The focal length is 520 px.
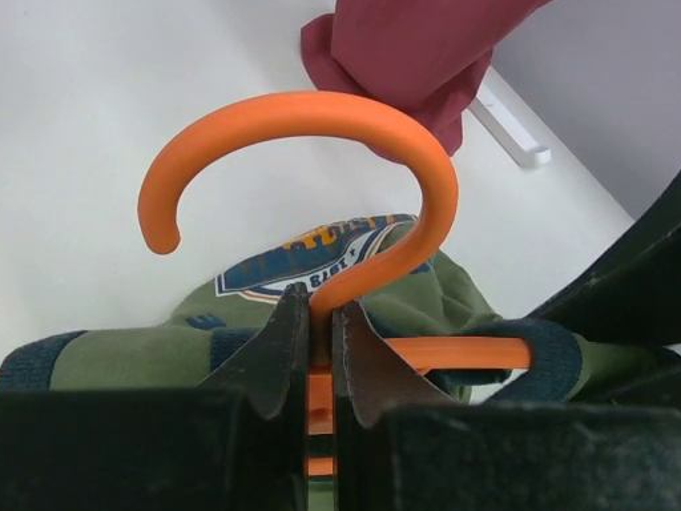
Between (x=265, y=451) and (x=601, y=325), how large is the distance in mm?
157

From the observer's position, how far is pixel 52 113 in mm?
480

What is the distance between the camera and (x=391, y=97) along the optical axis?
22.35 inches

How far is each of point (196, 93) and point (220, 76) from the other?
40mm

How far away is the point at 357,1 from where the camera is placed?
54.2 centimetres

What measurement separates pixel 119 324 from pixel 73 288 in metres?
0.048

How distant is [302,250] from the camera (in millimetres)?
441

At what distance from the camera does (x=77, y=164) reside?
1.522ft

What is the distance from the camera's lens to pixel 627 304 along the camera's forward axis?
16.7 centimetres

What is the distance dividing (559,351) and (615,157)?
613 millimetres

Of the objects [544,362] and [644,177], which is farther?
[644,177]

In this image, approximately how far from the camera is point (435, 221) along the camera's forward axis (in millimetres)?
99

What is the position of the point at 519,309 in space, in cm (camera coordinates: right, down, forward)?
(18.1, 5.4, 53.7)

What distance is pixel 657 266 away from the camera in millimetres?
155

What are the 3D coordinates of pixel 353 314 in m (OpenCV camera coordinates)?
(0.003, 0.013, 0.119)

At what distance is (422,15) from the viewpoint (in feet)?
1.626

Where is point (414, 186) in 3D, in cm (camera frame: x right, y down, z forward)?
(8.1, -7.6, 57.4)

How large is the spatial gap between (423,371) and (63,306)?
0.350m

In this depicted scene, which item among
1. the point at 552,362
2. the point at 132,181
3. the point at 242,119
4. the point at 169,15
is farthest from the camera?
the point at 169,15

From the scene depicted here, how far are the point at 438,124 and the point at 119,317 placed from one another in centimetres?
37.4

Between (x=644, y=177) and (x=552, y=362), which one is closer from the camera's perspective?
(x=552, y=362)

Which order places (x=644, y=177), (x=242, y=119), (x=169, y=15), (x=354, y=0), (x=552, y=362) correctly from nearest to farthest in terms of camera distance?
(x=242, y=119) < (x=552, y=362) < (x=354, y=0) < (x=169, y=15) < (x=644, y=177)
